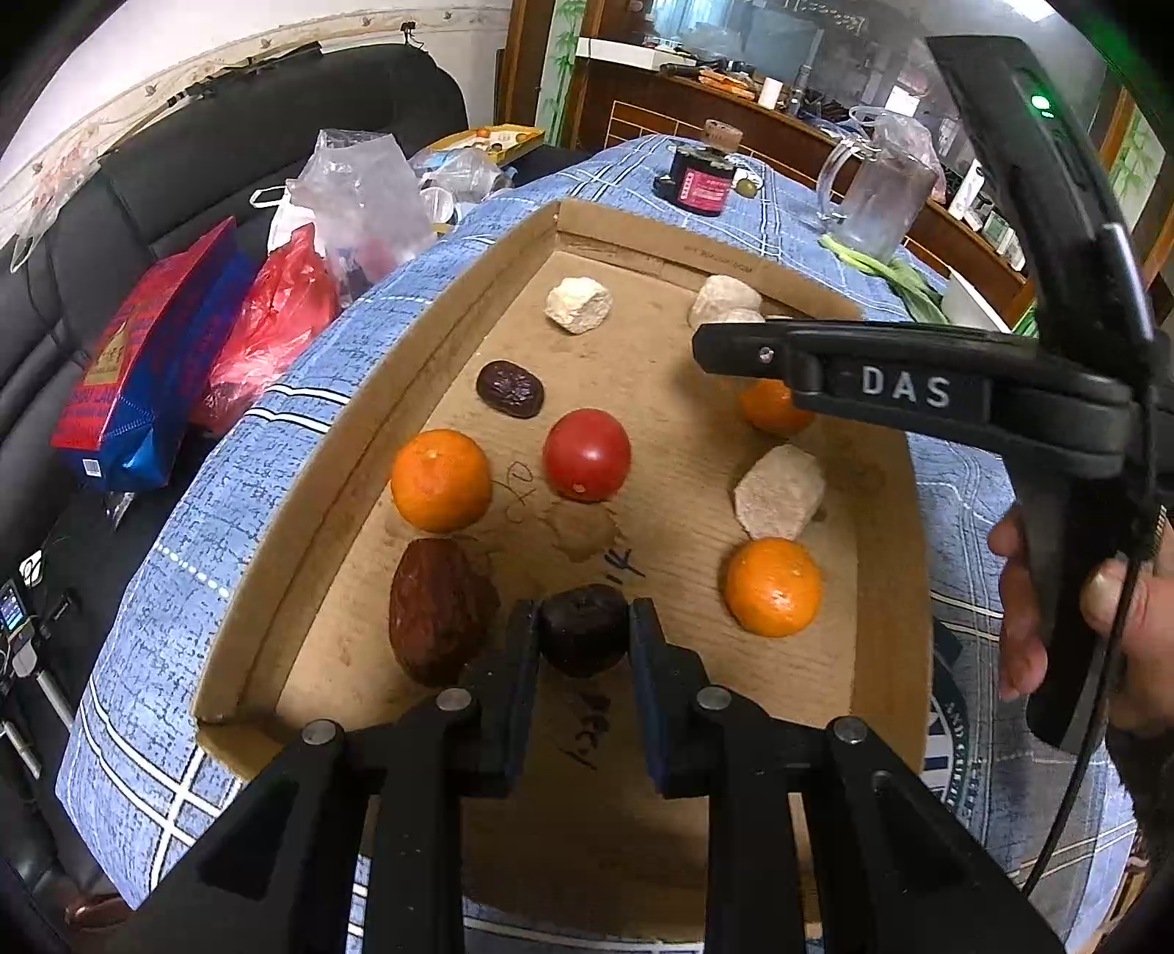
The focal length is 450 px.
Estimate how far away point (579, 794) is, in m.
0.110
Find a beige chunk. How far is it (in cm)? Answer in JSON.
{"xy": [780, 494], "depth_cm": 14.7}
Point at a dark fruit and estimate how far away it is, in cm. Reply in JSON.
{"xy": [580, 624], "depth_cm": 11.2}
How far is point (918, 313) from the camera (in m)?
0.336
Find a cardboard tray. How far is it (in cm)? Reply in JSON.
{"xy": [585, 849], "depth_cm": 10.2}
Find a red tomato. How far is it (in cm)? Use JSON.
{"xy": [588, 452], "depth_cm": 14.2}
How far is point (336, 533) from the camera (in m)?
0.129
